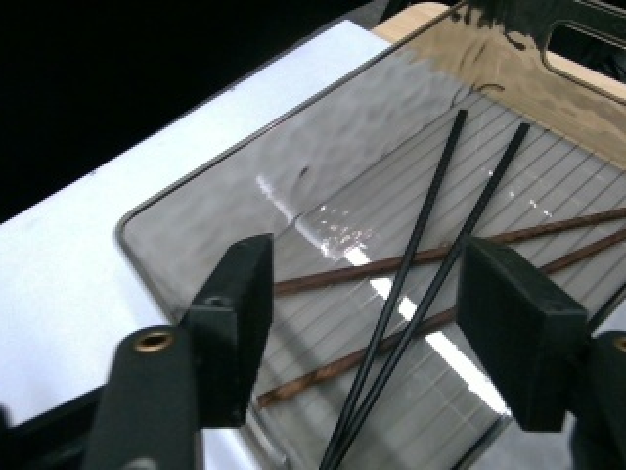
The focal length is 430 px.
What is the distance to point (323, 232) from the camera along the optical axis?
0.25 metres

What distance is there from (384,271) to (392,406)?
0.07 metres

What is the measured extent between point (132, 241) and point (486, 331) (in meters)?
0.15

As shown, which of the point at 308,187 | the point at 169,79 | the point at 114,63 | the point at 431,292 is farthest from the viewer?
the point at 169,79

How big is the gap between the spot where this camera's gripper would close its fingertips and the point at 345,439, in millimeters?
114

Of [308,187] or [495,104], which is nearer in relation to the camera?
[308,187]

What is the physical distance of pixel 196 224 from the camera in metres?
0.21

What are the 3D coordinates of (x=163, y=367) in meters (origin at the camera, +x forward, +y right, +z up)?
(0.062, -0.021, -0.019)

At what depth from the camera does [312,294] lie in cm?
23.3

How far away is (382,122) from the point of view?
0.26 metres

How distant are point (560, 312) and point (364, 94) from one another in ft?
0.61

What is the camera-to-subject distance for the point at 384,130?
0.26 m

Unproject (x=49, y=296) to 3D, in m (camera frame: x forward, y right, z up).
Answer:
(0.264, -0.162, -0.038)

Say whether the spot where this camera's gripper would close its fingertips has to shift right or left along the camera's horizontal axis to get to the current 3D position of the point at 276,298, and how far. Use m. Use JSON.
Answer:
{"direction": "left", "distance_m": 0.032}

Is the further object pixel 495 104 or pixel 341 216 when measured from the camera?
pixel 495 104

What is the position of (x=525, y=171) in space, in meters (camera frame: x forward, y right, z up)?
(0.253, 0.129, 0.039)

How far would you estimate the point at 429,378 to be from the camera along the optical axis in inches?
7.79

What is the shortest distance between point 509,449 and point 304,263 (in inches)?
5.28

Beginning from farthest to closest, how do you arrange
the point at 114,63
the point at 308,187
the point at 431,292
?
1. the point at 114,63
2. the point at 308,187
3. the point at 431,292

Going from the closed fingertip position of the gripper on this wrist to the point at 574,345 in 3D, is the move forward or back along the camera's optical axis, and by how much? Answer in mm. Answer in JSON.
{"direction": "back", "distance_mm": 43}

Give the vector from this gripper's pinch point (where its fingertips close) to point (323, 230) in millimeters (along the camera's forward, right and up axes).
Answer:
(143, -5, 9)

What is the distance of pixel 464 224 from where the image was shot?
23.8cm

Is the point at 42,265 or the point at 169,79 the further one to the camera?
the point at 169,79

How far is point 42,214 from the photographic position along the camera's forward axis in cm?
30.3

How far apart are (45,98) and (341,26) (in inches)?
9.77

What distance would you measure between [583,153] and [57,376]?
1.083ft

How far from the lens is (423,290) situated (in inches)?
8.75
